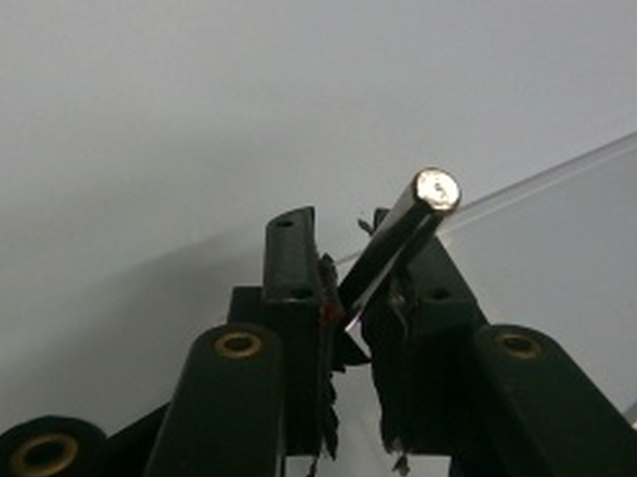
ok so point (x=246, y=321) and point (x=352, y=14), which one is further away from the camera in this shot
Point (x=352, y=14).
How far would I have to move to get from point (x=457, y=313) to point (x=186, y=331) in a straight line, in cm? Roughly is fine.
6 cm.
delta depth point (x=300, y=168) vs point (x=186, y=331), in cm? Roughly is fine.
3 cm.
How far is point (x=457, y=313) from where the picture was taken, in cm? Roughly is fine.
8 cm.
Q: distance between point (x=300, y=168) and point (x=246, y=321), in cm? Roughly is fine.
7 cm.
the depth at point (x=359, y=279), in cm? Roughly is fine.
9 cm.
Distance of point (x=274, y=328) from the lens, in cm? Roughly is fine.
8 cm.
